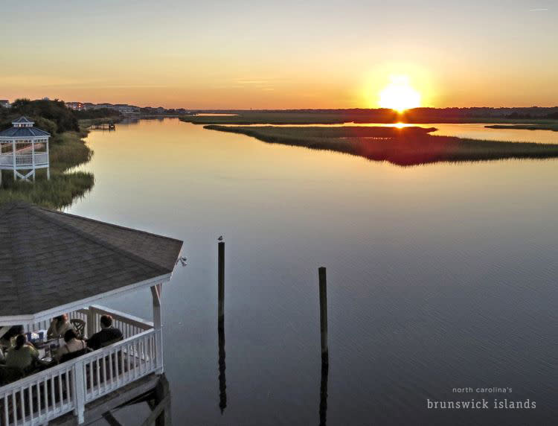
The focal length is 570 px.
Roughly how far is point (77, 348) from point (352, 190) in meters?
34.5

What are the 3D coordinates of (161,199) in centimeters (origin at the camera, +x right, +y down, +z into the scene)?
(-777, -91, 3762)

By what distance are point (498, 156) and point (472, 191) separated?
24.0m

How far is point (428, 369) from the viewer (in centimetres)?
1373

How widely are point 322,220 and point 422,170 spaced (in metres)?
25.6

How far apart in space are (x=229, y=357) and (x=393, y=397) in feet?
13.9

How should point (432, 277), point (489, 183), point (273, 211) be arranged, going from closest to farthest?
point (432, 277)
point (273, 211)
point (489, 183)

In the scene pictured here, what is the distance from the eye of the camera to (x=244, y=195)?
39656mm

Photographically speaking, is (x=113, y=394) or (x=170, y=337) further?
(x=170, y=337)

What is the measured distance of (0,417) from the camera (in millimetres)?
7527

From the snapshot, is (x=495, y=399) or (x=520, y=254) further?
(x=520, y=254)

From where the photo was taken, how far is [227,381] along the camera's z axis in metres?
13.4

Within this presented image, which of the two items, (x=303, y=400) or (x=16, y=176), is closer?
(x=303, y=400)

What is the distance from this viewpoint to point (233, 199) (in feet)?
124

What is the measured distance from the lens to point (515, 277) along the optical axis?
67.8 feet

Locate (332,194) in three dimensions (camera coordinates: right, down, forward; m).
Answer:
(3.80, -1.28, 40.19)

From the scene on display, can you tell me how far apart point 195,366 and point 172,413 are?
6.39 ft

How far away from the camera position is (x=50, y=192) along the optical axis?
33.2 metres

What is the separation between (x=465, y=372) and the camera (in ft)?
44.7

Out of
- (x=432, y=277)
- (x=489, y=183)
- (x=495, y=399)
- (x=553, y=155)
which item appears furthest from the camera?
(x=553, y=155)

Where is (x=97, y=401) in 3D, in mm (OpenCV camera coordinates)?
(-2706, 2805, 8492)

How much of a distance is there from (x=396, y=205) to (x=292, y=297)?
1914 cm

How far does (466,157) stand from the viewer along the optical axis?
201ft
